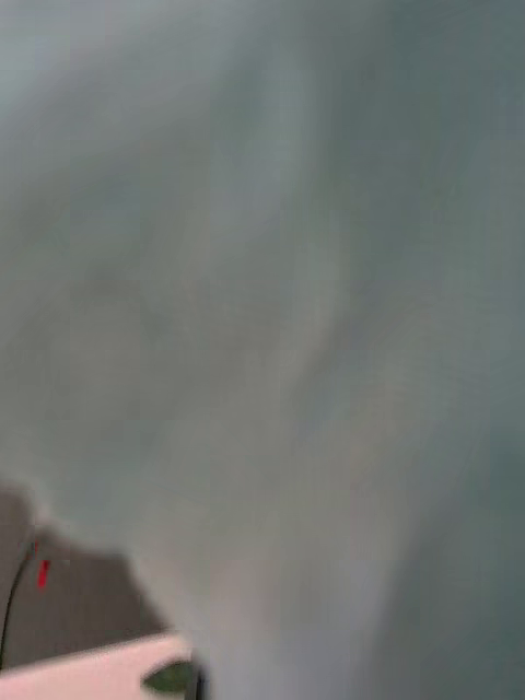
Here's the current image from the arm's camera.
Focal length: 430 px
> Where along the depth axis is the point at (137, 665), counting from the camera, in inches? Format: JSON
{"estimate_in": 15.4}
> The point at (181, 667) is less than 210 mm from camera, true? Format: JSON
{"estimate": false}
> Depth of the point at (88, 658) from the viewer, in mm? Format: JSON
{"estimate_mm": 393}
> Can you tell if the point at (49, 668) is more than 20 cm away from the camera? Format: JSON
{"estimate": true}
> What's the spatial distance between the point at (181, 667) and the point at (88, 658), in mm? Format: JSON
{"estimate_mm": 87}
